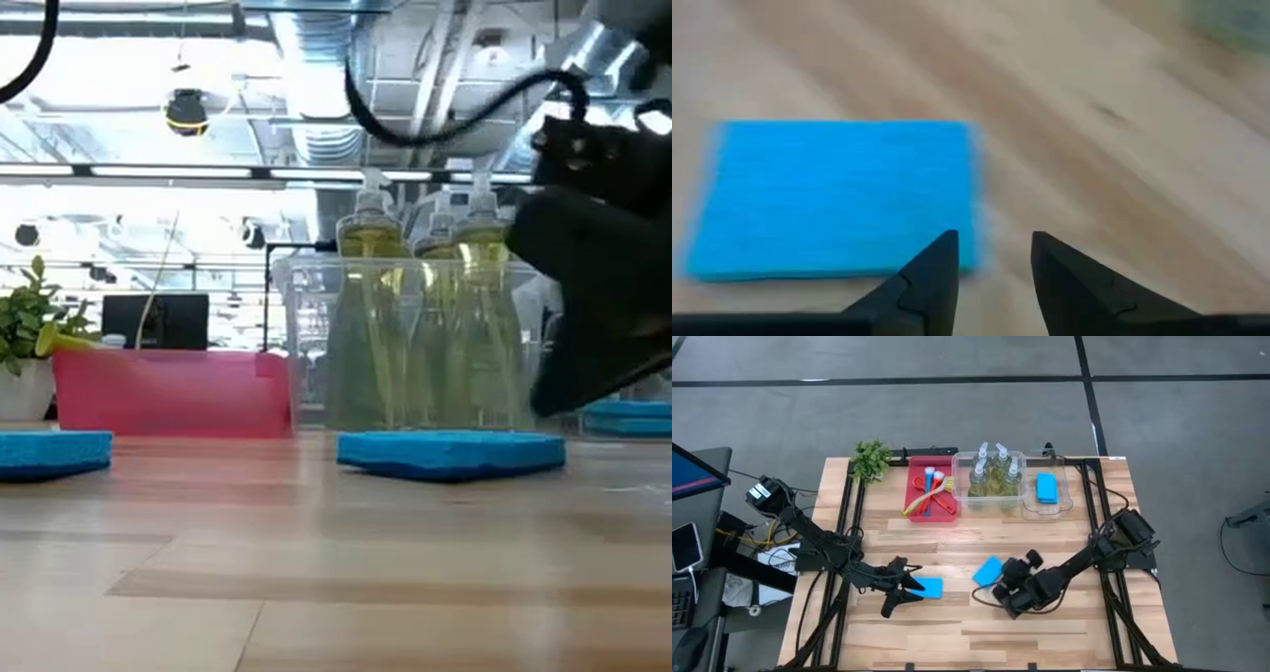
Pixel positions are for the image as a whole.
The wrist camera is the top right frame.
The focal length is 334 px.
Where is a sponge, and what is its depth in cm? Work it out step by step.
Pixel: (834, 198)
Edge pixels: (703, 200), (977, 200)
Size in pixels = 977 - 703 = 274 px
Physical size ≈ 10.8 cm
Distance = focal length * physical size / size in pixels = 334 * 10.8 / 274 = 13.2 cm
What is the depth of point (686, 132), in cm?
14.6
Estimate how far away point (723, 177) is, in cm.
13.2
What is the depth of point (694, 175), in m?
0.138
